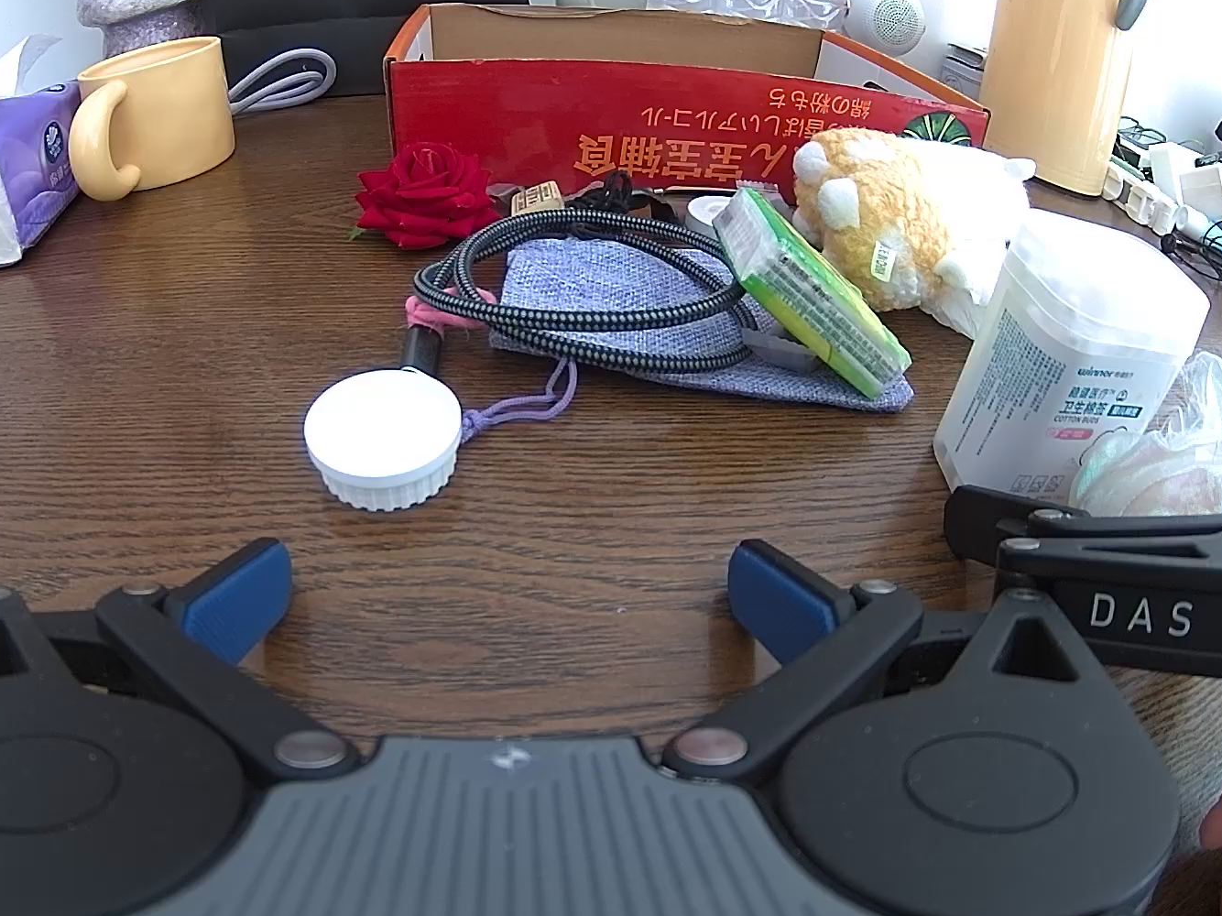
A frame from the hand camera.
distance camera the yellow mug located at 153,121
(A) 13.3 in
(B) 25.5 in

A

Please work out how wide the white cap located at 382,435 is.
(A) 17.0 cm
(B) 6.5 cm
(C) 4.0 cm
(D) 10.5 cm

C

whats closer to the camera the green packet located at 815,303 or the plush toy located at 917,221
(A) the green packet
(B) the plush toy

A

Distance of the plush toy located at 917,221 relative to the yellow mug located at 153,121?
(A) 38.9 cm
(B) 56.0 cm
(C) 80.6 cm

A

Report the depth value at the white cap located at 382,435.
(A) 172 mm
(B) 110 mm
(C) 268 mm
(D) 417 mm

A

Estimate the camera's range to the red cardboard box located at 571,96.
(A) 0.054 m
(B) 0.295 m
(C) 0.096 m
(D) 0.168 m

B

